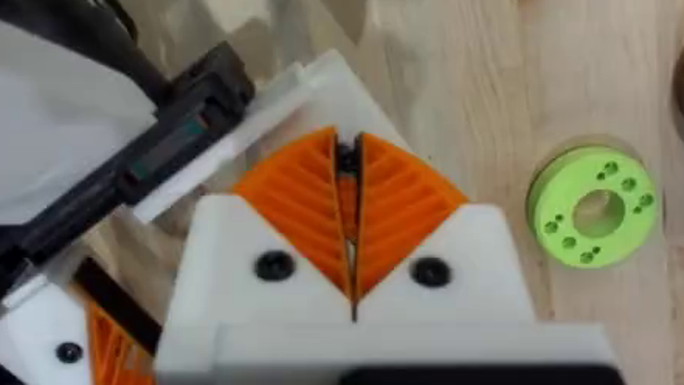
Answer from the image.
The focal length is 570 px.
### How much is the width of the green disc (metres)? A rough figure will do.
Around 0.09 metres.

